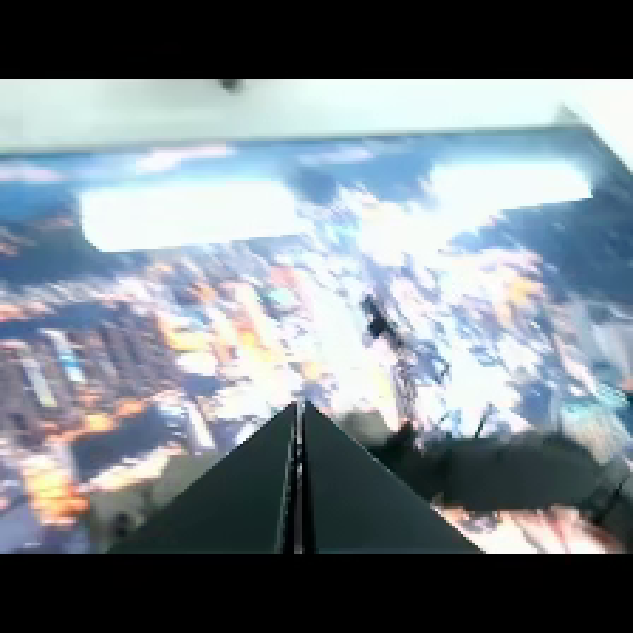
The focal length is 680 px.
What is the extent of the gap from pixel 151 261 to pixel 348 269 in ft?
0.860

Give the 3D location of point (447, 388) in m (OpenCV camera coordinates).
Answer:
(0.188, 0.076, 0.836)

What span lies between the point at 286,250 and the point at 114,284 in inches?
9.22

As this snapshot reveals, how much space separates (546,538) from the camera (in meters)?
0.740

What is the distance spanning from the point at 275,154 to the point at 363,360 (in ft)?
1.251

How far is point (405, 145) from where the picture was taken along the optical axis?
111.8cm

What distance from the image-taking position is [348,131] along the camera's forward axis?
3.632ft

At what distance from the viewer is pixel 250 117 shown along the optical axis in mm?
1080

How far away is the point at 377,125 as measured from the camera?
113.8 centimetres

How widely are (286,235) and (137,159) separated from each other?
0.791 ft

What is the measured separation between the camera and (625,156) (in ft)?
4.040

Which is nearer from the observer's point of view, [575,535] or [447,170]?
[575,535]

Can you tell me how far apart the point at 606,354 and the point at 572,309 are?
80 millimetres

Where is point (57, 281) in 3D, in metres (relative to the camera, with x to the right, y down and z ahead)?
(-0.281, -0.055, 0.806)

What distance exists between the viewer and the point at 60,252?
83.1 cm

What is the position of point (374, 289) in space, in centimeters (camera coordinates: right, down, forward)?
(10.7, -5.0, 90.9)

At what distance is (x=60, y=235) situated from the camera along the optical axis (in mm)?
847

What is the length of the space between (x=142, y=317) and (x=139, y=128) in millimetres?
356

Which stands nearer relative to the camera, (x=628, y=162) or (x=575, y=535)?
(x=575, y=535)

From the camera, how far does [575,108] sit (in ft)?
4.344
